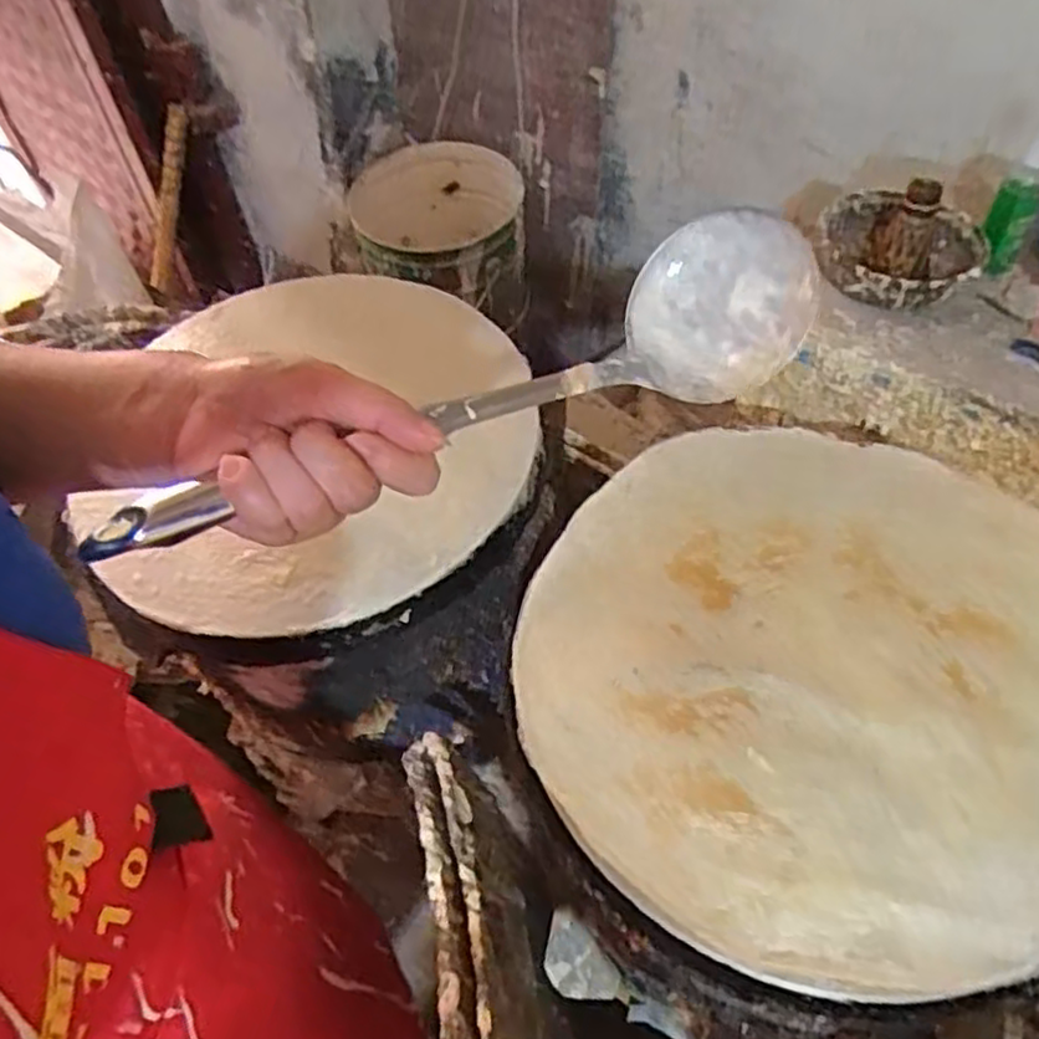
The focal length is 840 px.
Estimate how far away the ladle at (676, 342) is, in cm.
37.6
